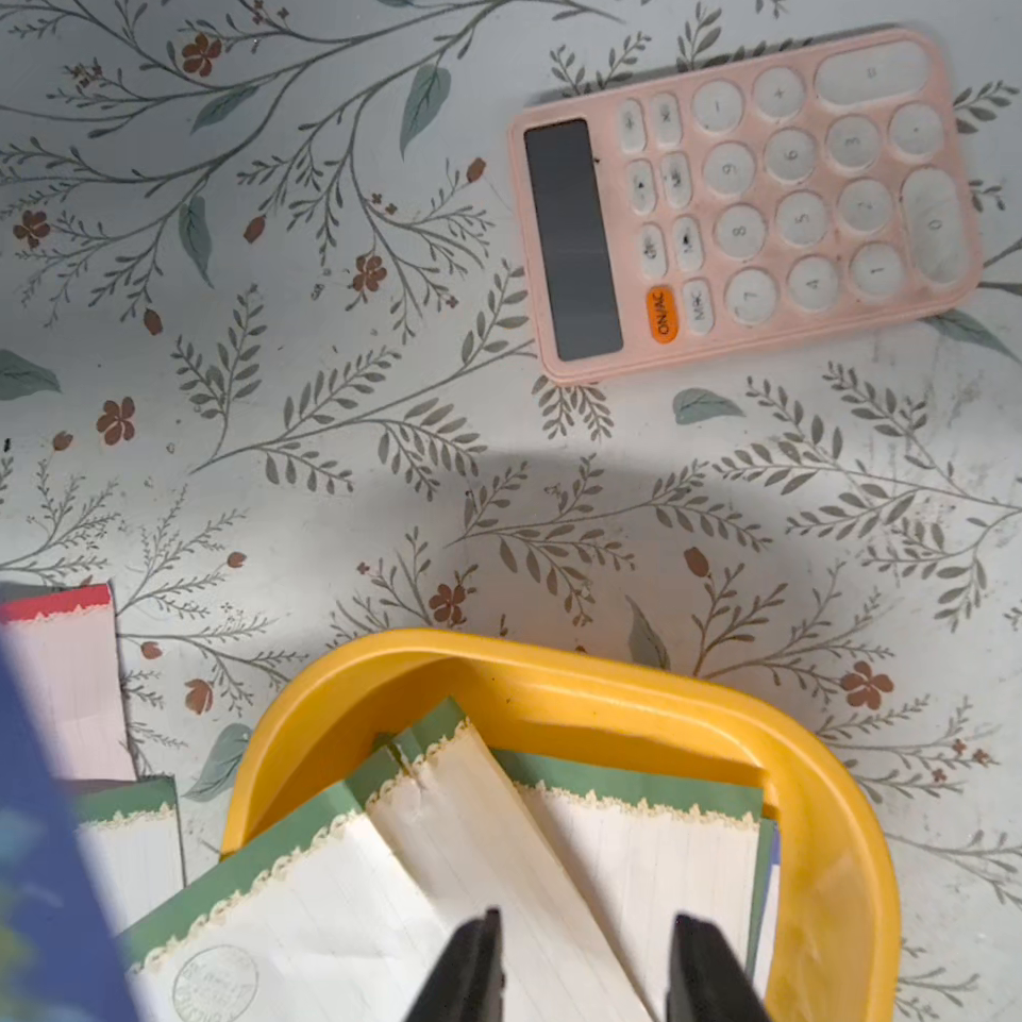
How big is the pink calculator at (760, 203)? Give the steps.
Real size ~ 14.0 cm
Edges: (525, 254), (962, 161)
Size in the image = sqrt((962 - 525)**2 + (254 - 161)**2) = 447 px
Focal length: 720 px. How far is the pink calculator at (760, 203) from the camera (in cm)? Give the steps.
Depth = focal length * real size / size in the image = 720 * 14.0 / 447 = 22.6 cm
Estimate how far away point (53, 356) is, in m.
0.269
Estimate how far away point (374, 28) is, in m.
0.260
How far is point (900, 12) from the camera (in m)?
0.237
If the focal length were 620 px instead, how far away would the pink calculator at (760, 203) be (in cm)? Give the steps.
Depth = focal length * real size / size in the image = 620 * 14.0 / 447 = 19.4 cm
